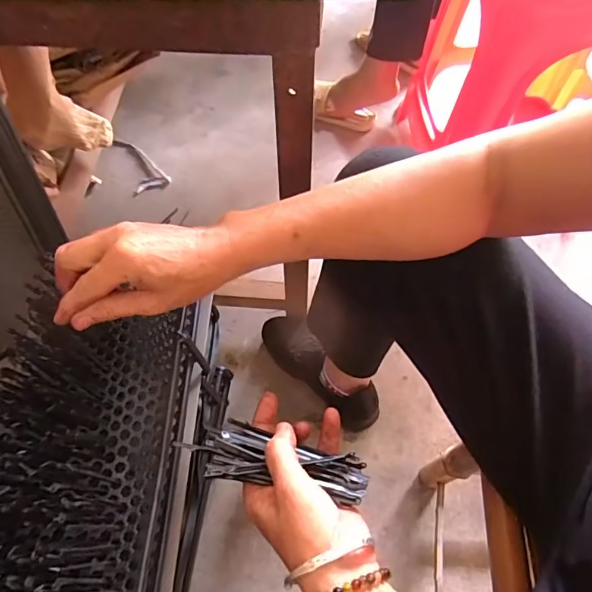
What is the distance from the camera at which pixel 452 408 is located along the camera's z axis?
0.459 meters

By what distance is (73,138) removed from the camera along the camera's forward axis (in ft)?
2.608

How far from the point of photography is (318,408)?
79.8 centimetres

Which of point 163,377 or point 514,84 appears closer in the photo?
point 163,377

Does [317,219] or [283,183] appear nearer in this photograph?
[317,219]

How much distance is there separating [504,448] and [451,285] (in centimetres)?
16.6

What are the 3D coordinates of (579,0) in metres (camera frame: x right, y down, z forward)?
(0.390, -0.406, 0.628)

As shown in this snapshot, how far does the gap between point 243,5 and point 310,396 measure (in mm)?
606

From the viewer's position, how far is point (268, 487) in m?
0.317

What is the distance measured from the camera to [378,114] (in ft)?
3.754

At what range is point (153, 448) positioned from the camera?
1.184 ft

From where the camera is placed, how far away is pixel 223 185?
1074 mm

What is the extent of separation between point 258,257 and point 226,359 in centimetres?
53.5

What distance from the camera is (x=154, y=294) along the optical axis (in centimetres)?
32.9

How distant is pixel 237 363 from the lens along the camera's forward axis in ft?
2.759

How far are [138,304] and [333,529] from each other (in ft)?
0.664

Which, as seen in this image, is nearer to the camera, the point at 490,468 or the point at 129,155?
the point at 490,468

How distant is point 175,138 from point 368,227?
925 millimetres

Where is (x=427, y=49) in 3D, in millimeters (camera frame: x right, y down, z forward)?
(315, -594, 1097)

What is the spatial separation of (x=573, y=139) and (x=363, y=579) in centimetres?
29.3

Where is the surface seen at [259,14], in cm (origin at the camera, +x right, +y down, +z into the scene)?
(-2.9, -22.6, 36.6)

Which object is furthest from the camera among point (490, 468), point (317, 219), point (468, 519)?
point (468, 519)

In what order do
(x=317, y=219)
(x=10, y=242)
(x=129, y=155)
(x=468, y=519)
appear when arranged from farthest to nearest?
(x=129, y=155), (x=468, y=519), (x=10, y=242), (x=317, y=219)
